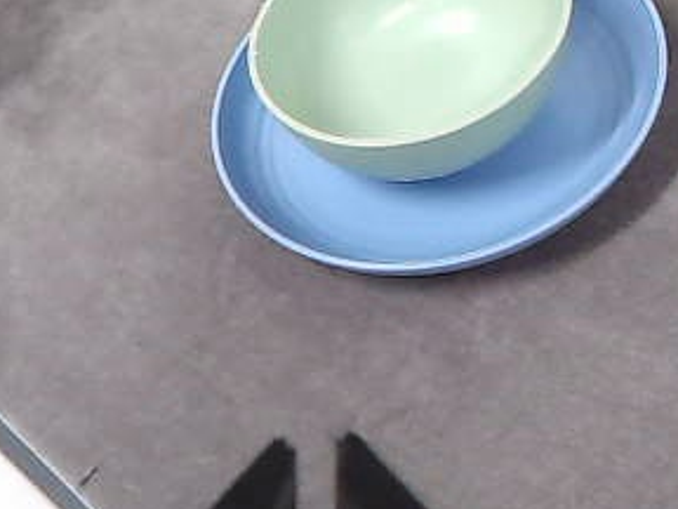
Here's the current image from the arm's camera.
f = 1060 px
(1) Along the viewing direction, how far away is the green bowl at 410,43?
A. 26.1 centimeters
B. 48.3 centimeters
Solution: B
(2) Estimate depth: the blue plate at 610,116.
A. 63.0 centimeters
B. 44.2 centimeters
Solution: B
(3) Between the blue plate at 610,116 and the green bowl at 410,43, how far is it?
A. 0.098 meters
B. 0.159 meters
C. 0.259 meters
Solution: A
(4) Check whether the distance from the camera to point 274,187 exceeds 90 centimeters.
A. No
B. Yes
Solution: A
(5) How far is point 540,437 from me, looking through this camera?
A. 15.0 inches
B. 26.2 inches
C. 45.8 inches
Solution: A
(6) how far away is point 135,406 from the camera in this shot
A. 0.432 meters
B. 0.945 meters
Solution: A
